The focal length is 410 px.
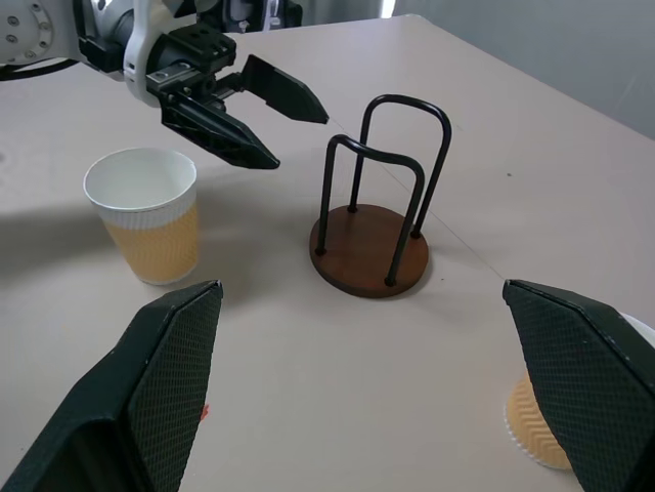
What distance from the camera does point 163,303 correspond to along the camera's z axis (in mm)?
80

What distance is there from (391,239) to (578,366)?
0.288m

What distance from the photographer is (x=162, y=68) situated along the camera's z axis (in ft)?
0.842

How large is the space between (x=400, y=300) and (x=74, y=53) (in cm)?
29.3

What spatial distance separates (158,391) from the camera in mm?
65

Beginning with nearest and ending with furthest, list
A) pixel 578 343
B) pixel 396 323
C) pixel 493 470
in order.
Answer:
pixel 578 343
pixel 493 470
pixel 396 323

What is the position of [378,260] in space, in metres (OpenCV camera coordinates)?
(0.046, 0.012, 0.339)

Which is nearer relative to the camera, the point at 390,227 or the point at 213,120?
the point at 213,120

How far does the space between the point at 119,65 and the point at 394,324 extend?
26.4 cm

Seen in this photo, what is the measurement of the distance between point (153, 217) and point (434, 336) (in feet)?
0.696

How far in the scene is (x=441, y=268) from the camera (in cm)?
34.2

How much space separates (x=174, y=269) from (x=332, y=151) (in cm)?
14.6

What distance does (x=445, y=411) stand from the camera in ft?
0.844

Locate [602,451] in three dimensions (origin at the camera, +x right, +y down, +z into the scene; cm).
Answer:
(4.8, 3.5, 6.8)

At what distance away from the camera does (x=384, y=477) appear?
227 mm

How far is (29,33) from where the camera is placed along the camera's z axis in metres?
0.251

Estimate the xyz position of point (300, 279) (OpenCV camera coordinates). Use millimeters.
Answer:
(-18, 26, 320)

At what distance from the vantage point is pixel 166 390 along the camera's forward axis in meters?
0.068

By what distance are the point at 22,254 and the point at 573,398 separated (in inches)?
14.91

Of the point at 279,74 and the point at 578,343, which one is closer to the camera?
the point at 578,343

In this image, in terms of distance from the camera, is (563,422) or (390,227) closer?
(563,422)

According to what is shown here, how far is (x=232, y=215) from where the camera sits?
1.192 feet

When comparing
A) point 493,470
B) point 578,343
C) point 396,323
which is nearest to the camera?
point 578,343
